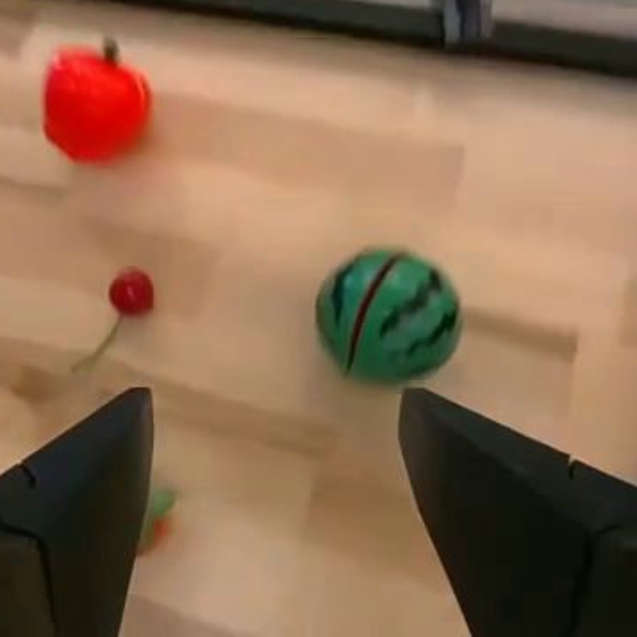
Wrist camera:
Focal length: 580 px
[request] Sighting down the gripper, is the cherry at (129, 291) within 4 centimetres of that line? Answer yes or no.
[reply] no
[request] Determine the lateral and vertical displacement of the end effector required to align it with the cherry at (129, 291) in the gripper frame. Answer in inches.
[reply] left 2.6 inches, then down 1.5 inches
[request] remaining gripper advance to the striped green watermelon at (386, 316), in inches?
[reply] approx. 4.9 inches
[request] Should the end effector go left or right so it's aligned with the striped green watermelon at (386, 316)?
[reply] right
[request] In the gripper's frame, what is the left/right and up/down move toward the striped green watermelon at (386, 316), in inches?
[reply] right 1.9 inches, then down 1.1 inches
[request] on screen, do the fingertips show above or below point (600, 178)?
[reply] below
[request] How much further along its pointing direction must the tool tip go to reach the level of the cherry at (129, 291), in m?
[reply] approx. 0.185 metres
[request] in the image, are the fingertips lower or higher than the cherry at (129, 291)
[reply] lower
